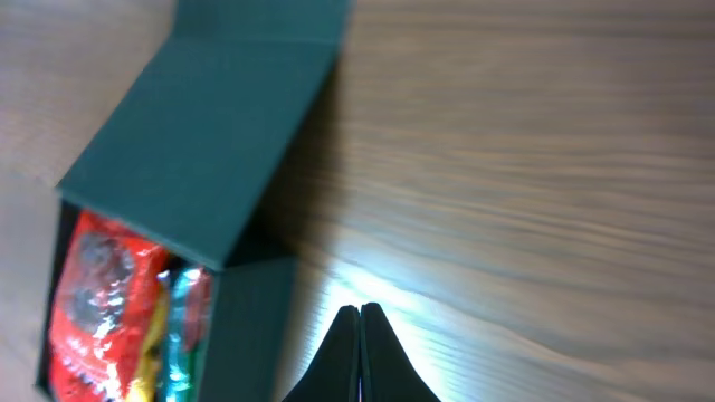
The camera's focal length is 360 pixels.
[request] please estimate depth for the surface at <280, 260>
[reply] around 0.271 m
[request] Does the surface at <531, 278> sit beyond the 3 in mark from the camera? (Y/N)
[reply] Y
